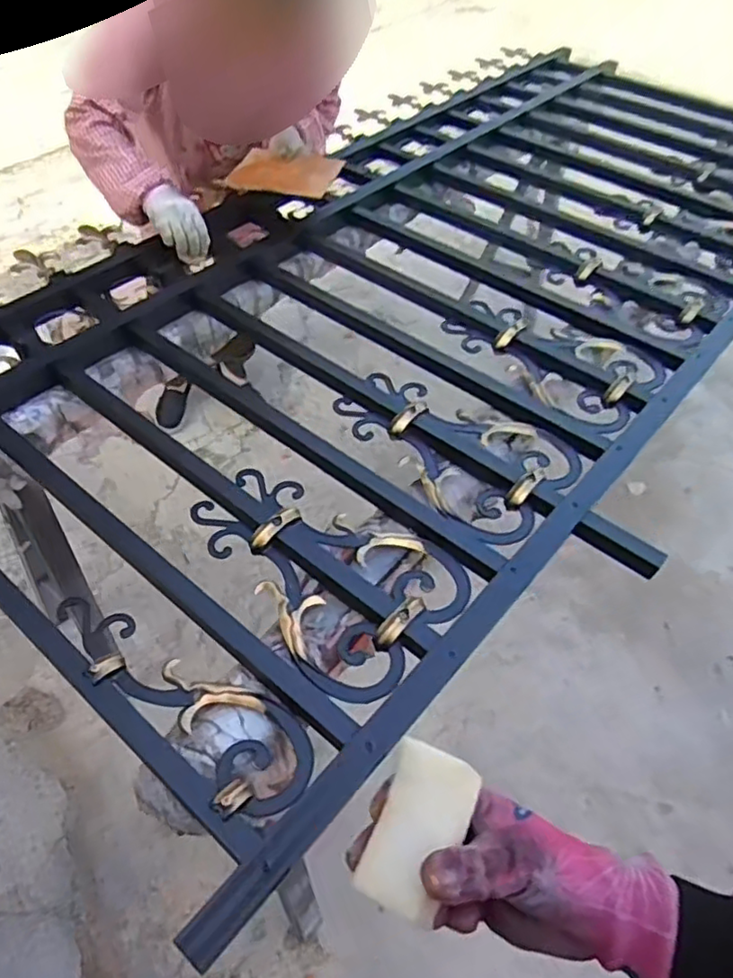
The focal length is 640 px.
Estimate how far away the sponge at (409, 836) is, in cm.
33.7
